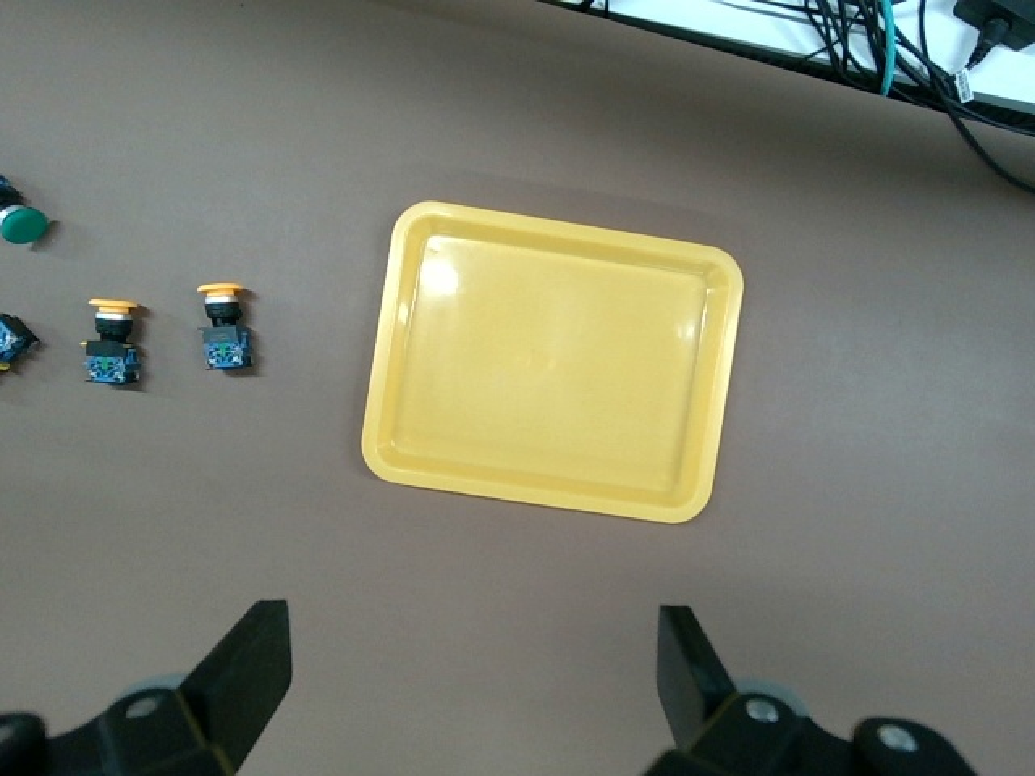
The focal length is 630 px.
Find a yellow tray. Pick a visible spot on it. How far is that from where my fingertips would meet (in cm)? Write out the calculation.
Where the fingertips would meet: at (480, 618), depth ~ 16.4 cm
Yellow tray: at (555, 356), depth ~ 61.2 cm
Ahead = object depth - fingertip depth = 61.2 - 16.4 = 44.8 cm
Right of the fingertips ~ 4.4 cm
Down from the fingertips ~ -9.3 cm
Straight-line distance = sqrt(ahead**2 + right**2 + down**2) = sqrt(44.8**2 + 4.4**2 + (-9.3)**2) = 46.0 cm
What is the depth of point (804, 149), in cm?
61.5
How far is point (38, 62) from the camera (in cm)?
59.3
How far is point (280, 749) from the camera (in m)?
0.611
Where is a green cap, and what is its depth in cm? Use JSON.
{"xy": [23, 225], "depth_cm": 57.7}
